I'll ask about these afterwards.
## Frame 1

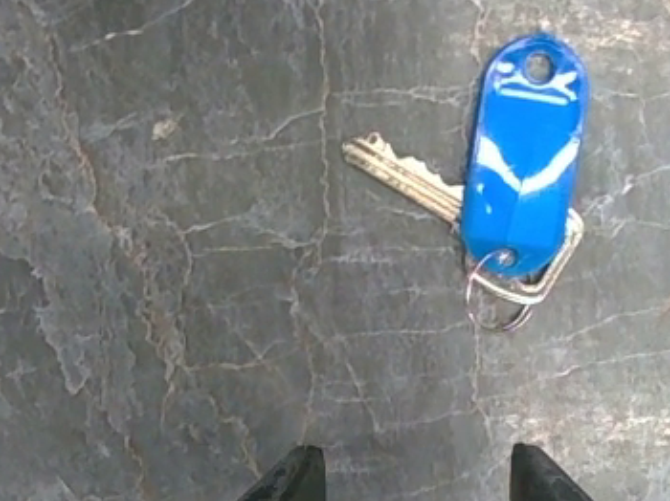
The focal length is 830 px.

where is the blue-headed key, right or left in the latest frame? right
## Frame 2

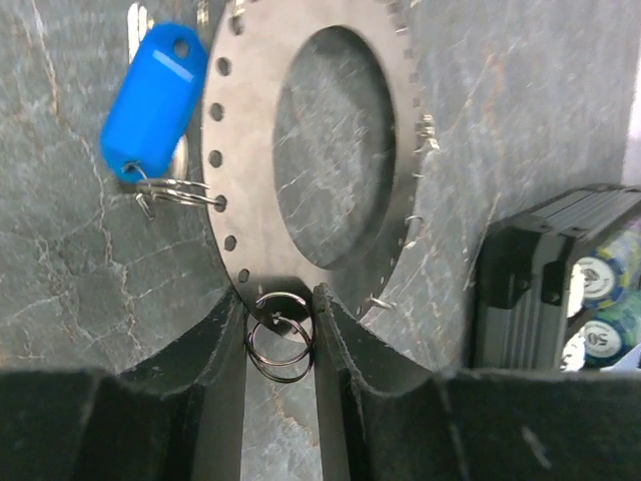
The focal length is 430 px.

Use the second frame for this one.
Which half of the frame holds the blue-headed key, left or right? left
